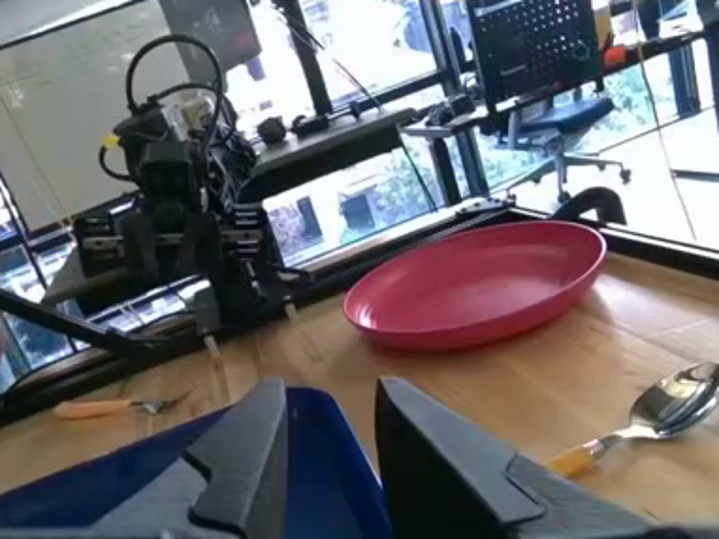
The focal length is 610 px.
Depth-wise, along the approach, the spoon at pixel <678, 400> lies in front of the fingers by 21.3 cm.
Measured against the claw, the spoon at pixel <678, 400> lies right.
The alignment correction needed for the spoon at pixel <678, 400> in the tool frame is 22.1 cm to the right and 12.4 cm down.
